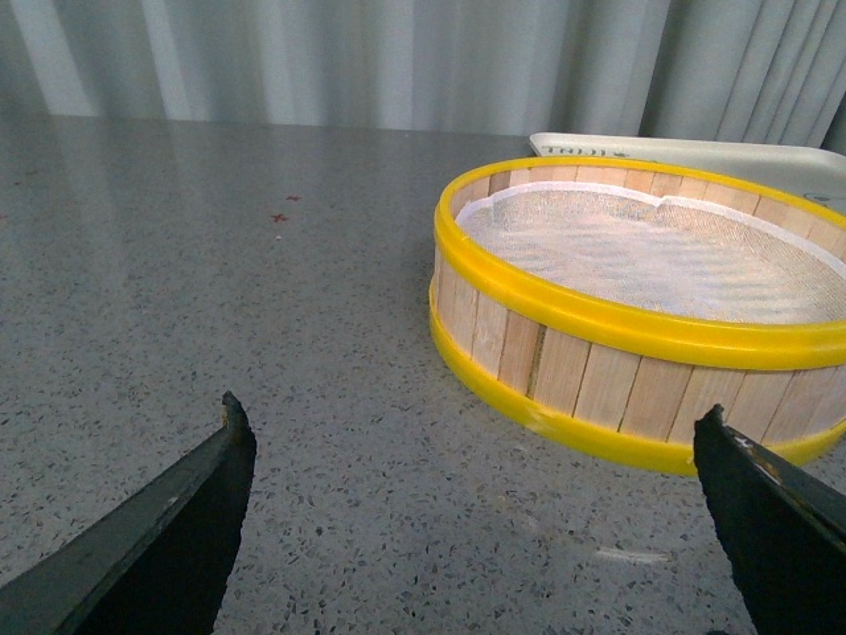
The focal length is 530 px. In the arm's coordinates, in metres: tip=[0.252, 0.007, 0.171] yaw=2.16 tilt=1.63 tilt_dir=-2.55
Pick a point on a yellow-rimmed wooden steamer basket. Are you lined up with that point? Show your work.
Yellow-rimmed wooden steamer basket: at (612, 377)
Where the gripper would land if lowered vertically: below the image
Offset right in the image ~ 0.062 m
Offset up in the image ~ 0.084 m
Image right, in the arm's axes = (cos(yaw), sin(yaw)) = (cos(2.16), sin(2.16)) = (-0.556, 0.831)
Image up, in the arm's axes = (-sin(yaw), cos(yaw)) = (-0.831, -0.556)
Move = offset right * image right + offset up * image up = 0.062 * (-0.556, 0.831) + 0.084 * (-0.831, -0.556) = (-0.104, 0.005) m
New position = tip + move = (0.252, 0.007) + (-0.104, 0.005) = (0.148, 0.012) m
Length of the move = sqrt((-0.104)**2 + 0.005**2) = 0.104 m
Lined up (within 0.02 m)? 0.104 >= 0.02, so no
